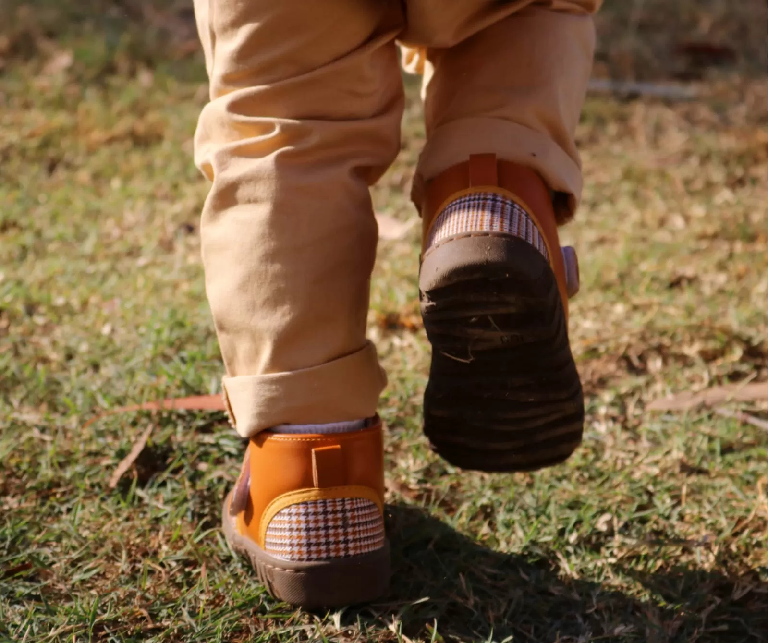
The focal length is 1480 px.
- What's the camera depth reading for the sock located at column 323, row 427 (inches)?
- Approx. 24.4 inches.
- What's the camera depth reading for the rolled pant cuff located at column 306, row 394 (inches)?
- Approx. 23.9 inches.
- What's the camera depth reading for the orange leather boot located at column 497, row 320 (inches)?
- Approx. 23.6 inches.
- What's the camera depth reading for the dry stick located at column 130, row 457 (inches)?
- Approx. 28.9 inches.
- How much length does the dry stick located at column 130, row 457 have (inches)?
- Approx. 1.5 inches.
- Tell me the width of the orange leather boot located at column 497, row 320 in the real world. [inches]
- Approx. 2.3 inches.
- How wide does the hand have to open to take the dry stick located at column 130, row 457 (inches)?
- Approx. 0.2 inches.
